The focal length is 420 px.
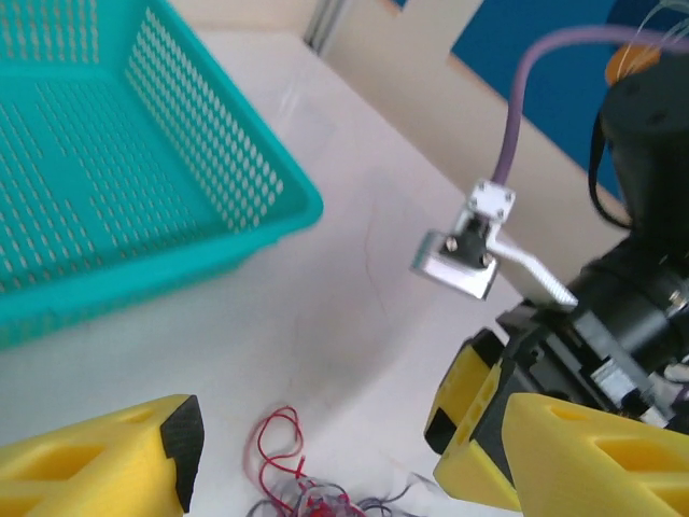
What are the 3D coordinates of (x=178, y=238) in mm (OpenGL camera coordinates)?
(-148, 17, -375)

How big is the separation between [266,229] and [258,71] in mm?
421

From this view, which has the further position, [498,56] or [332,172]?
[498,56]

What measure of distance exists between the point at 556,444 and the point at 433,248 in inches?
5.82

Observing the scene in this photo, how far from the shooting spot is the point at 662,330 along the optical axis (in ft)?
0.63

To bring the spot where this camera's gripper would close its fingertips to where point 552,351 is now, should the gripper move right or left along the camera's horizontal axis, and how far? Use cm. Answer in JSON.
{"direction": "right", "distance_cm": 8.6}

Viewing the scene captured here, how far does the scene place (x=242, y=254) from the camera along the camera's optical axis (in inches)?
10.86

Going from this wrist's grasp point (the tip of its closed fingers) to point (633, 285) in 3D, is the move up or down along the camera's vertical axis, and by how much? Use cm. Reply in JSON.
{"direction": "up", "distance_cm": 2.1}

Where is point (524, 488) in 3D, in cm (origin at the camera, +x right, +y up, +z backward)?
(3.7, -4.7, -8.5)

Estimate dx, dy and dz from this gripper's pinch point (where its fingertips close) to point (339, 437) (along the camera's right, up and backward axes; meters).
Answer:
(-0.006, -0.108, -0.242)

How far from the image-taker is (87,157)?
1.253 ft

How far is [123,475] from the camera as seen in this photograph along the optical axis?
0.07m

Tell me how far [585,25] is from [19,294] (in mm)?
687

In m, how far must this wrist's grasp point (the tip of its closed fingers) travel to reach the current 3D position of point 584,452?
0.05

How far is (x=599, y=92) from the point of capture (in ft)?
1.91

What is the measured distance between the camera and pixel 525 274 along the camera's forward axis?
206mm

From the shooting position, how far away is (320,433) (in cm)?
33.0

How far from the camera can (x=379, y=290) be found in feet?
1.50

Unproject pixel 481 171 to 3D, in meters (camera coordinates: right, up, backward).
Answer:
(0.233, 0.146, -0.720)

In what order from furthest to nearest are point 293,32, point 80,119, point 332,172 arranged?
point 293,32
point 332,172
point 80,119

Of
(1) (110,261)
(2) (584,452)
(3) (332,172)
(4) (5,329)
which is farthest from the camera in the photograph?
(3) (332,172)

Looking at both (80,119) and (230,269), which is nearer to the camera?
(230,269)

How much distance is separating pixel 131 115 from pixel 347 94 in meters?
0.37

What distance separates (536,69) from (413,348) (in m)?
0.46

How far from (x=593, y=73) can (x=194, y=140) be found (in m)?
0.54

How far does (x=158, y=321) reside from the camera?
325 mm

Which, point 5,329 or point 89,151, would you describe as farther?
point 89,151
